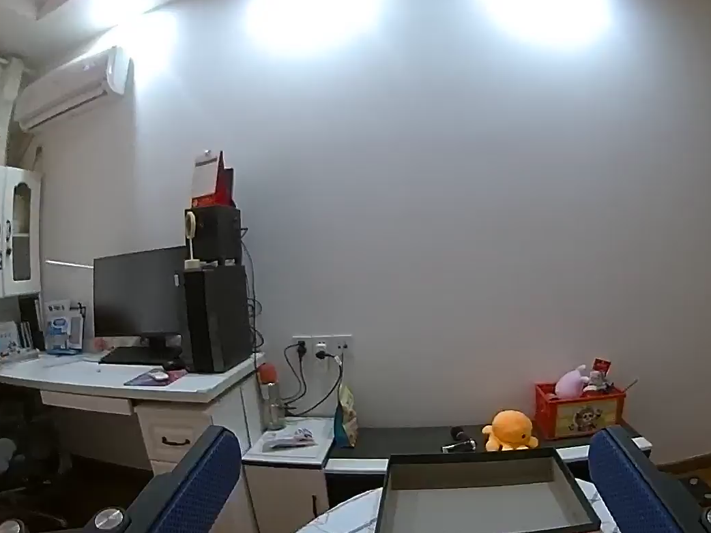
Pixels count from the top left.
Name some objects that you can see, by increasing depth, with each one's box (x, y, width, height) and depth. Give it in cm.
- black computer tower: [180, 263, 74, 110], 132.9 cm
- orange plush toy: [482, 410, 57, 41], 136.8 cm
- red toy box: [534, 382, 92, 57], 143.6 cm
- black computer monitor: [93, 246, 93, 103], 147.8 cm
- small plush doll: [554, 365, 36, 34], 147.8 cm

